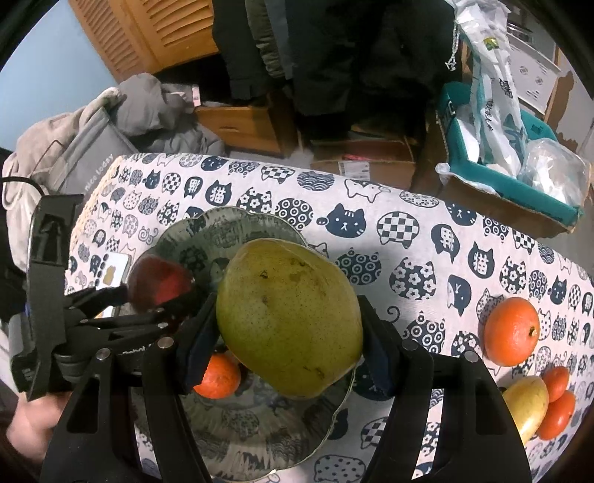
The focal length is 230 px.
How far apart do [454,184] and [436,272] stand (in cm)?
22.0

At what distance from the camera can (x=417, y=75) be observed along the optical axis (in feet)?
0.937

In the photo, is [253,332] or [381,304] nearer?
[253,332]

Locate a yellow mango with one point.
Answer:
(527,405)

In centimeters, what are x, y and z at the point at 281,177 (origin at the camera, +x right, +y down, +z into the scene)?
(-0.6, -7.0, 24.8)

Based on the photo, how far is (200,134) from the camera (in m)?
0.724

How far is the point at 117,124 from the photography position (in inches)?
18.79

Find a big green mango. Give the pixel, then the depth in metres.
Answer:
(290, 316), 0.080 metres

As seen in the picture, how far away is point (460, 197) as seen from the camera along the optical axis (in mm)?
295

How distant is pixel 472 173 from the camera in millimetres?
244

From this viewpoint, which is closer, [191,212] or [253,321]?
[253,321]

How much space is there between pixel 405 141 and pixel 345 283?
58.6 centimetres

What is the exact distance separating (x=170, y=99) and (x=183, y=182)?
19.41 inches

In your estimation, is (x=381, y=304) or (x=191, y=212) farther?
(x=191, y=212)

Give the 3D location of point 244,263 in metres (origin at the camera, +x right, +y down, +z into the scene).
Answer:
(-0.018, 0.010, 0.097)

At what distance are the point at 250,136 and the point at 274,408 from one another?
0.752 m

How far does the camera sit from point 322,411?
0.141 meters

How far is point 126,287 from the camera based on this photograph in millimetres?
188

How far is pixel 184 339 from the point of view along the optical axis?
0.247ft
